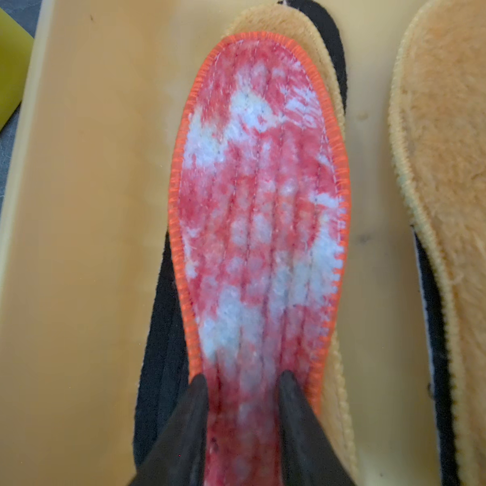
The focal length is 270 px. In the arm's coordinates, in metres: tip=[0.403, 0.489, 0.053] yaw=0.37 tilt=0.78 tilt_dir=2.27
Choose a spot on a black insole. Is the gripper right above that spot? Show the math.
Black insole: at (162, 346)
Going straight down, the gripper lands at: (240, 392)
Offset right in the picture ≈ -0.038 m
Offset up in the picture ≈ 0.012 m
Picture right, in the arm's axes = (cos(yaw), sin(yaw)) = (cos(0.37), sin(0.37)) = (0.932, 0.362)
Picture up, in the arm's axes = (-sin(yaw), cos(yaw)) = (-0.362, 0.932)
Move = offset right × picture right + offset up × picture up = -0.038 × (0.932, 0.362) + 0.012 × (-0.362, 0.932) = (-0.040, -0.003) m
New position = tip + move = (0.403, 0.489) + (-0.040, -0.003) = (0.363, 0.486) m
Distance to move = √((-0.040)² + (-0.003)²) = 0.040 m
Lined up (within 0.02 m)? 0.040 ≥ 0.02, so no
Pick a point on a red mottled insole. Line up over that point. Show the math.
Red mottled insole: at (261, 201)
Going straight down, the gripper lands at: (240, 392)
Offset right in the picture ≈ 0.011 m
Offset up in the picture ≈ 0.061 m
Picture right, in the arm's axes = (cos(yaw), sin(yaw)) = (cos(0.37), sin(0.37)) = (0.932, 0.362)
Picture up, in the arm's axes = (-sin(yaw), cos(yaw)) = (-0.362, 0.932)
Move = offset right × picture right + offset up × picture up = 0.011 × (0.932, 0.362) + 0.061 × (-0.362, 0.932) = (-0.012, 0.061) m
New position = tip + move = (0.403, 0.489) + (-0.012, 0.061) = (0.391, 0.550) m
Distance to move = √((-0.012)² + 0.061²) = 0.062 m
Lined up before moving (within 0.02 m)? 0.062 ≥ 0.02, so no
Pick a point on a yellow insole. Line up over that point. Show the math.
Yellow insole: at (321, 71)
Going straight down, the gripper lands at: (240, 392)
Offset right in the picture ≈ 0.034 m
Offset up in the picture ≈ 0.115 m
Picture right, in the arm's axes = (cos(yaw), sin(yaw)) = (cos(0.37), sin(0.37)) = (0.932, 0.362)
Picture up, in the arm's axes = (-sin(yaw), cos(yaw)) = (-0.362, 0.932)
Move = offset right × picture right + offset up × picture up = 0.034 × (0.932, 0.362) + 0.115 × (-0.362, 0.932) = (-0.010, 0.119) m
New position = tip + move = (0.403, 0.489) + (-0.010, 0.119) = (0.393, 0.608) m
Distance to move = √((-0.010)² + 0.119²) = 0.119 m
Lined up before moving (within 0.02 m)? 0.119 ≥ 0.02, so no
